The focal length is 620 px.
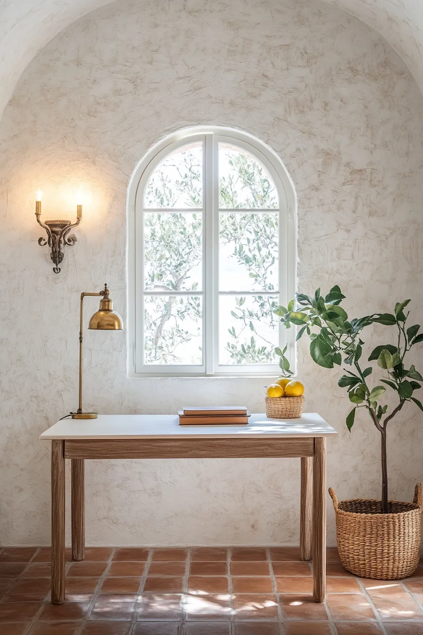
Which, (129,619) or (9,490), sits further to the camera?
(9,490)

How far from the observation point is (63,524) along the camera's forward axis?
113 inches

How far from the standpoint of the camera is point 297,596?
2916mm

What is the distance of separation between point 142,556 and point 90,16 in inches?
122

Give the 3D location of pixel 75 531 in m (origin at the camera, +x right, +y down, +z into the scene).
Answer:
(-0.75, 1.17, 3.41)

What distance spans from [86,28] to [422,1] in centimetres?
185

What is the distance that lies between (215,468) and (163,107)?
6.96 ft

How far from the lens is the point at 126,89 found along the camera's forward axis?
11.8 feet

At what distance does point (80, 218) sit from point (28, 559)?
1.90m

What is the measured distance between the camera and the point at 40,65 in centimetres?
361

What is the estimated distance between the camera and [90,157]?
3615 mm

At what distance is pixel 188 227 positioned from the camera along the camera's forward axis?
12.3ft

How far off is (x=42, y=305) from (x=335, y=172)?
6.13 feet

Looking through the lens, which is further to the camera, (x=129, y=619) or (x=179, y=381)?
(x=179, y=381)

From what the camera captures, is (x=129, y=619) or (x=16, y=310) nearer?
(x=129, y=619)

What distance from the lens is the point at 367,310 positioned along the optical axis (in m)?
3.62

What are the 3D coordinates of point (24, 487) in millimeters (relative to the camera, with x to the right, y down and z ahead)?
(-1086, 987, 3605)

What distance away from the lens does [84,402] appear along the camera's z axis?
11.9 feet

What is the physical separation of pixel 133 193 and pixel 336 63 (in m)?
1.40

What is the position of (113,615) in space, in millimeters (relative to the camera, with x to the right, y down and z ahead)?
(-429, 1307, 2725)

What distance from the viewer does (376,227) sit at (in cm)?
362
